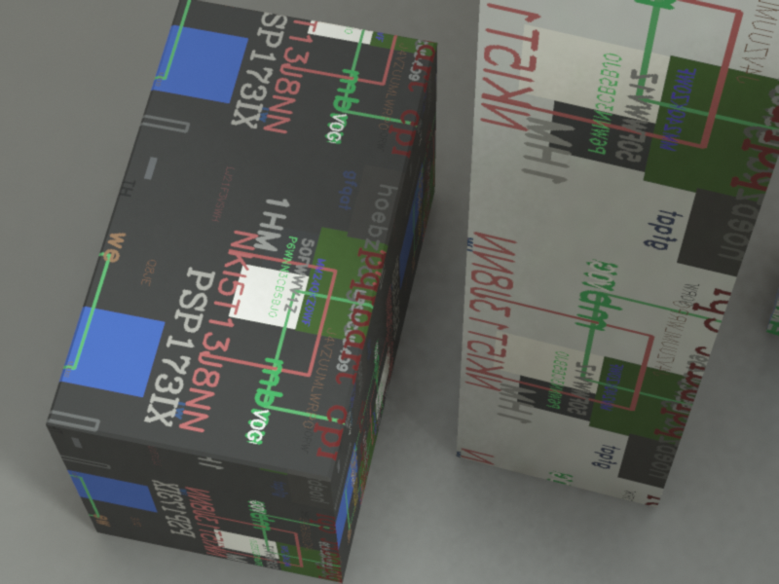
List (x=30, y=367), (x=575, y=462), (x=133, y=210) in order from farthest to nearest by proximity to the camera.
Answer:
(x=30, y=367)
(x=575, y=462)
(x=133, y=210)

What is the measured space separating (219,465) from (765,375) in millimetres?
163

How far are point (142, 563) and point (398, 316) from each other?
91mm

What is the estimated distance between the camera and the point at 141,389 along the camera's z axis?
1.400ft

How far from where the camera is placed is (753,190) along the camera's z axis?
13.38 inches

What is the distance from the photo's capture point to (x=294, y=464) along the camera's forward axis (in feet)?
1.373

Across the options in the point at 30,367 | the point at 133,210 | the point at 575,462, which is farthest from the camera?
the point at 30,367

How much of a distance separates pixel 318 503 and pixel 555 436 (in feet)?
0.224

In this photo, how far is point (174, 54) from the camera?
0.464 meters

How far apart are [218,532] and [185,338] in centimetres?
6.2

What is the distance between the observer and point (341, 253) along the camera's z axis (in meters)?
0.441

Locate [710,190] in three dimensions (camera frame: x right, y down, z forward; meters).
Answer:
(0.058, -0.018, 0.344)

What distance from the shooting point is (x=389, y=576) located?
19.18 inches

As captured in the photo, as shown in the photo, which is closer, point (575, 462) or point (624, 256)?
point (624, 256)

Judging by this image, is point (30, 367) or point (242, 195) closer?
point (242, 195)

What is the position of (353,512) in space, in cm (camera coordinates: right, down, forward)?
(-0.9, 5.5, 48.0)

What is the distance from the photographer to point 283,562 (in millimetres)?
480

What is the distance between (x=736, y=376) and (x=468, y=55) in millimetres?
123

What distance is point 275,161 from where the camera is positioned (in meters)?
0.451

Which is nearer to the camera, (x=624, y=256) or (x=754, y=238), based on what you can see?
(x=624, y=256)

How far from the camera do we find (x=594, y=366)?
42.6 centimetres

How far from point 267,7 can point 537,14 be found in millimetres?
263

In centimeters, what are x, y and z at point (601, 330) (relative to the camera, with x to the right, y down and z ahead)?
(4.5, 0.8, 40.8)
